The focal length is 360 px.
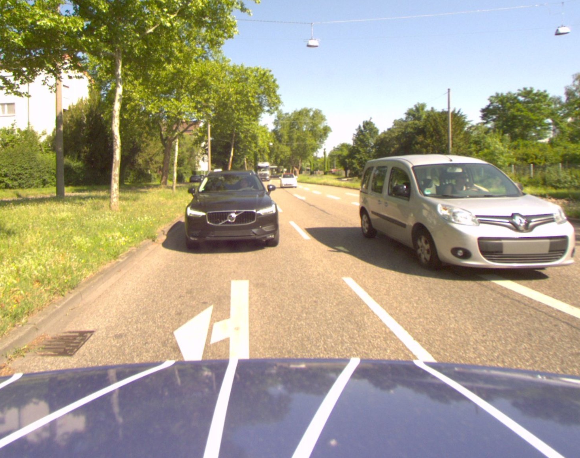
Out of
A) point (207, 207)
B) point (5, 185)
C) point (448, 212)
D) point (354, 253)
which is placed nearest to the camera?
point (448, 212)

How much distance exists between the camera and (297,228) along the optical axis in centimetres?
1066

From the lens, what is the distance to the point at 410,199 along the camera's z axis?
616cm

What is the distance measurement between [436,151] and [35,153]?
43.4 meters

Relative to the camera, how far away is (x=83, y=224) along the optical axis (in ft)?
32.5

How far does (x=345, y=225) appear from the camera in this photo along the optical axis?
1125 centimetres

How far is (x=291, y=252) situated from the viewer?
762 cm

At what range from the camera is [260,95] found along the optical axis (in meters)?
26.7

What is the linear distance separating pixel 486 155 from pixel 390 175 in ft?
116

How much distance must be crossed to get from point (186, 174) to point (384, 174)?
62637mm

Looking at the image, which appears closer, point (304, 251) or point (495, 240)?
point (495, 240)

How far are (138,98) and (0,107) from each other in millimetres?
24363

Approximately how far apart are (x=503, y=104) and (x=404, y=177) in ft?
184

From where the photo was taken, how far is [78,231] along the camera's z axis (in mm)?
8565

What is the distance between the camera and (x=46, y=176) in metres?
26.9

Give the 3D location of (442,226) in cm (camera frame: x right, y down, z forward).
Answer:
(206, -7, 546)

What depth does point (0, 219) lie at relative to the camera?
9.75 m

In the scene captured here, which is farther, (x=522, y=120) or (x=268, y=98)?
(x=522, y=120)

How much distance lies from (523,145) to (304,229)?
49705 mm

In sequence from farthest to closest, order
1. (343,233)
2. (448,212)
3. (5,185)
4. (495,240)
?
1. (5,185)
2. (343,233)
3. (448,212)
4. (495,240)

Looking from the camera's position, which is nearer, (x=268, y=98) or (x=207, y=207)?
(x=207, y=207)

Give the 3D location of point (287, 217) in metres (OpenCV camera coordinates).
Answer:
(-0.21, -0.47, 13.31)

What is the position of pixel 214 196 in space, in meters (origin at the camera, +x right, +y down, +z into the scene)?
(-1.94, -0.81, 8.88)
